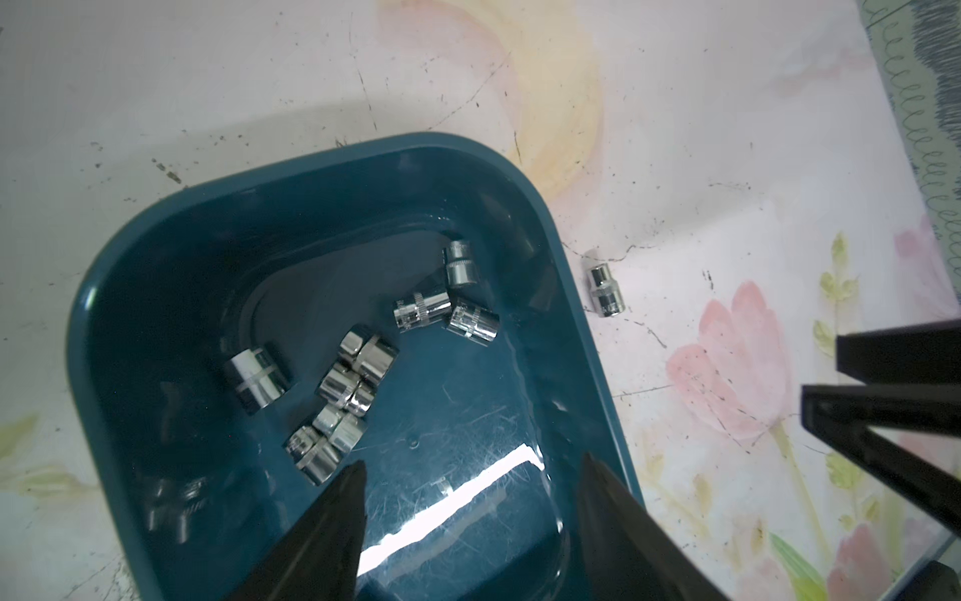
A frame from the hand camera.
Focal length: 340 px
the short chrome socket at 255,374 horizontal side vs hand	left
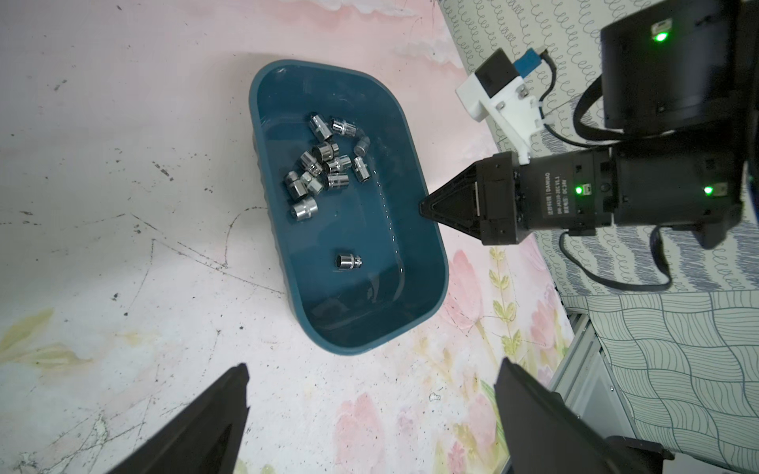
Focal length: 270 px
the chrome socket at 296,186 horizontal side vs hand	left
